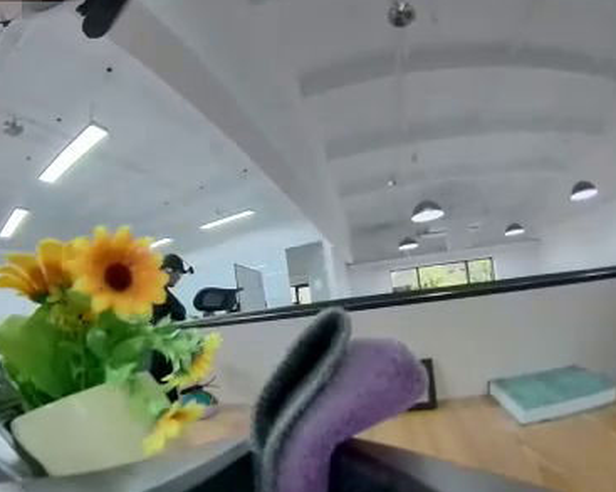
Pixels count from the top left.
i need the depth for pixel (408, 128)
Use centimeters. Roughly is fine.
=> I'd say 388 centimeters.
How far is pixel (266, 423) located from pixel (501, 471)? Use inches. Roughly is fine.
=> About 16 inches apart.
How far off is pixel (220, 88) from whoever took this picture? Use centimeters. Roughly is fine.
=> About 125 centimeters from the camera.
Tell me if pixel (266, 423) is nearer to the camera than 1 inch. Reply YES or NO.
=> NO
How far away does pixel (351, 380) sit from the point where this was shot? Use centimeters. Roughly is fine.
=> 8 centimeters.
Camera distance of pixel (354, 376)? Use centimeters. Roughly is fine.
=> It's about 8 centimeters away.
